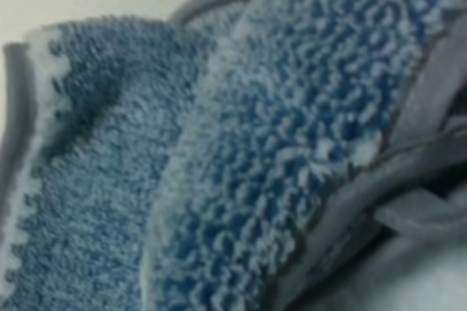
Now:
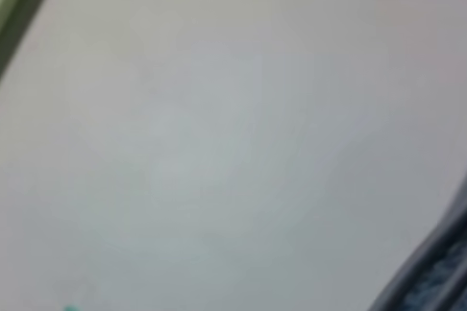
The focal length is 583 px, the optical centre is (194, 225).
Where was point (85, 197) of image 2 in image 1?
out of view
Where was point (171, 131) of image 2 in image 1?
out of view
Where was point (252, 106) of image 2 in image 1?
out of view
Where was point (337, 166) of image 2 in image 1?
out of view
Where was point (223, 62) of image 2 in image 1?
out of view
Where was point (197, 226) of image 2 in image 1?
out of view
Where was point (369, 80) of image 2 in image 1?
out of view
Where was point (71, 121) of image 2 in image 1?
out of view
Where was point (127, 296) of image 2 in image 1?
out of view
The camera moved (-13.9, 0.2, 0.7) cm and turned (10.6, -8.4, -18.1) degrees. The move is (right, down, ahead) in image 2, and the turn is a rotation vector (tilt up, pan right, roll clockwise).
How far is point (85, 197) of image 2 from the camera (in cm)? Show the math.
In image 1: out of view, so can't triangulate
Estimated depth ≈ 28.2 cm
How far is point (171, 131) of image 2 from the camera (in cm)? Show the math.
In image 1: out of view, so can't triangulate
Estimated depth ≈ 27.1 cm
